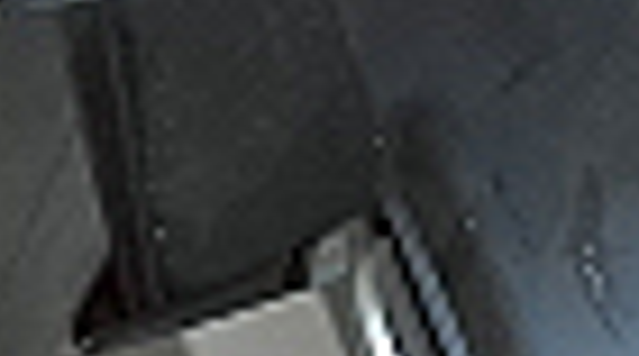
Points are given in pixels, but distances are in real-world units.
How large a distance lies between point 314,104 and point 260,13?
8.2cm

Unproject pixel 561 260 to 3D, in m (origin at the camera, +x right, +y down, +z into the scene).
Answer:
(0.121, 0.041, 0.385)

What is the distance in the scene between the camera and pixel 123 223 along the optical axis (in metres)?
0.53

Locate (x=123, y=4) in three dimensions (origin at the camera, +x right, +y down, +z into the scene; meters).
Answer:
(-0.137, -0.125, 0.600)

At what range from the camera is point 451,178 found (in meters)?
0.42

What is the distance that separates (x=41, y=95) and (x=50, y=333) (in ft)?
0.51

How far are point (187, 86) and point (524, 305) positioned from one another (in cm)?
27.7

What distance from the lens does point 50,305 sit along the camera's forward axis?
53.2 cm

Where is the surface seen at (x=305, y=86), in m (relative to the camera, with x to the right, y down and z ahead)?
(-0.006, -0.057, 0.503)

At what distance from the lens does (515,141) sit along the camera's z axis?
0.40m

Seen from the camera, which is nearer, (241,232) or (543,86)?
(543,86)

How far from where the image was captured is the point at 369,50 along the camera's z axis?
45.0cm

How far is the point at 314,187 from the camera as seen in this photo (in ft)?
1.58

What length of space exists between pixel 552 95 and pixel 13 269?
361 mm

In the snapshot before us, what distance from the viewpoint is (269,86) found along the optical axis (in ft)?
1.70

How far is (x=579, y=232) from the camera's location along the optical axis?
38.3cm

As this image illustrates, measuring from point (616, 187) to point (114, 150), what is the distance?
326 mm

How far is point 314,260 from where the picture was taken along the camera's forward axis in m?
0.37

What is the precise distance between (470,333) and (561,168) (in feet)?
0.31
